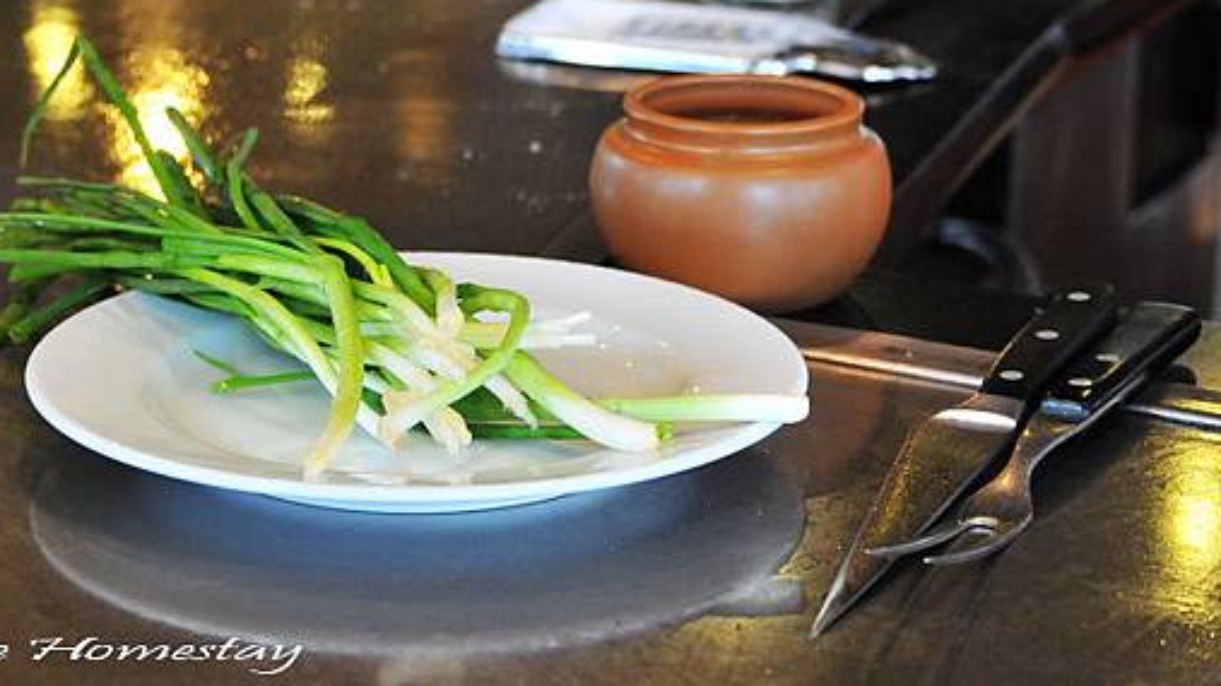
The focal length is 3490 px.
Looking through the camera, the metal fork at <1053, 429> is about 1.025 meters away.
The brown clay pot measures 0.099 meters across.
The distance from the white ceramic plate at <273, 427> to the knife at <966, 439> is 0.204 meters.
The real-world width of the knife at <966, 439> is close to 0.021 meters.
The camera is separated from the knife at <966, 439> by 1.015 meters.
